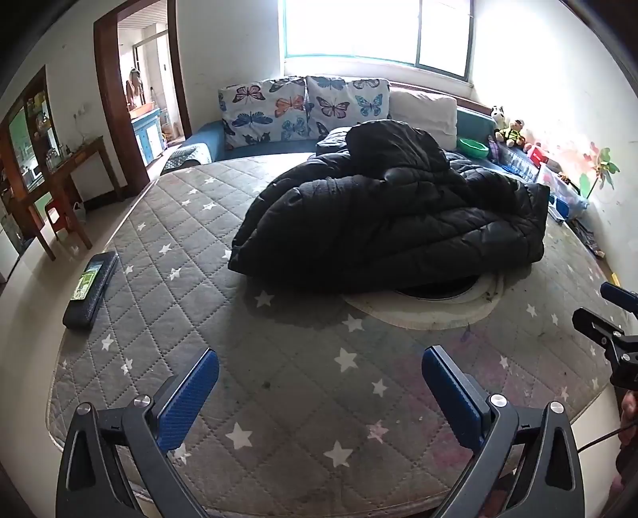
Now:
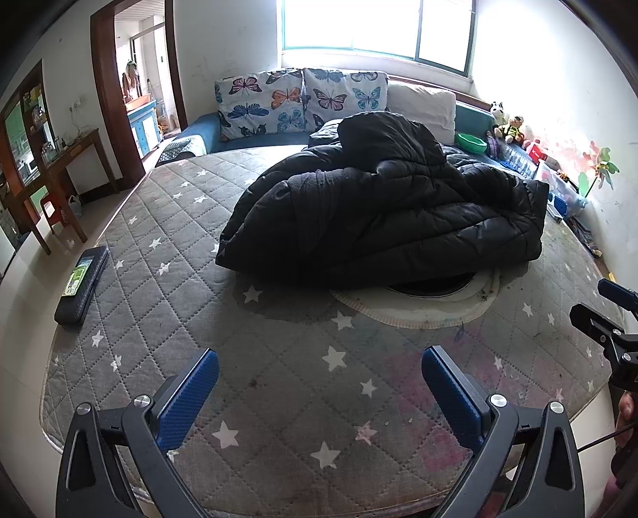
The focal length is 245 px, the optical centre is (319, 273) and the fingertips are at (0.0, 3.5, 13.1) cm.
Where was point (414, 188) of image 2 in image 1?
[420, 194]
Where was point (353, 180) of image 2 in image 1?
[363, 187]
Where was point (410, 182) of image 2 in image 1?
[415, 188]
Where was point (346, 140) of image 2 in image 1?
[354, 148]
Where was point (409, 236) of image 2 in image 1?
[416, 241]
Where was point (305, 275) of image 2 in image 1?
[316, 279]
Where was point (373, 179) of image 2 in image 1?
[381, 185]
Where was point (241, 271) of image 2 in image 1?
[253, 276]
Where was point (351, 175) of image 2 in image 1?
[361, 182]
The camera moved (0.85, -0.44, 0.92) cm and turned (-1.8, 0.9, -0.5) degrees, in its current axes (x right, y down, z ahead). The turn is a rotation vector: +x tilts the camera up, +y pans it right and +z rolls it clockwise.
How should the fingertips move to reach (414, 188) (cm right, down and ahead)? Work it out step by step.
Match in image 1: (420, 194)
Lens distortion: too large to triangulate
Depth by eye ≈ 30.5 cm
Right of the camera ≈ 13.1 cm
Down from the camera ≈ -11.8 cm
Offset = (right, down, depth) - fingertips = (13.1, -11.8, 30.5) - (0.0, 3.5, 13.1) = (13.1, -15.3, 17.4) cm
Would the fingertips close on that exact spot? no
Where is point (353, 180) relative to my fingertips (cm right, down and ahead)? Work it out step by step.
Match in image 1: (363, 187)
Lens distortion: small
Without the rotation = (363, 187) rotated by (1.8, -0.9, 0.5) degrees = (360, 179)
Parallax in x = 360 - 353 = 7 px, too small to triangulate
Depth by eye ≈ 24.7 cm
Right of the camera ≈ 3.7 cm
Down from the camera ≈ -10.0 cm
Offset = (right, down, depth) - fingertips = (3.7, -10.0, 24.7) - (0.0, 3.5, 13.1) = (3.7, -13.5, 11.6) cm
Would the fingertips close on that exact spot? no
